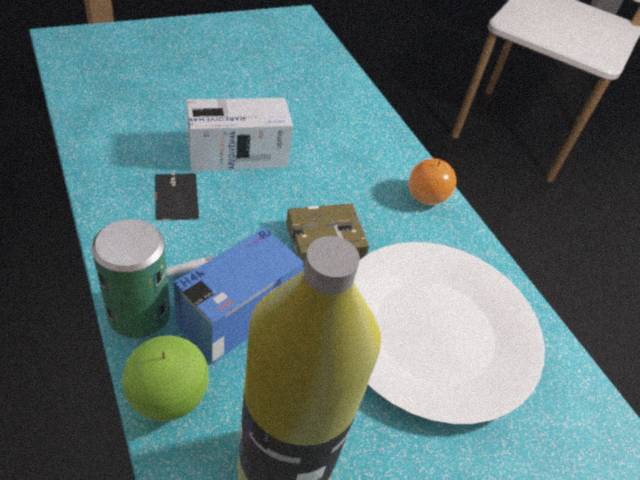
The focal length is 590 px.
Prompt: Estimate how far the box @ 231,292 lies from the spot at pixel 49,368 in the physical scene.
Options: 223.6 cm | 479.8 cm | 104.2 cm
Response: 104.2 cm

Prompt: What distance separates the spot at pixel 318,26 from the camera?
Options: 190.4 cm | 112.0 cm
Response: 112.0 cm

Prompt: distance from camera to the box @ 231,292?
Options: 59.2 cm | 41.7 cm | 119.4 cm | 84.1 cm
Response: 59.2 cm

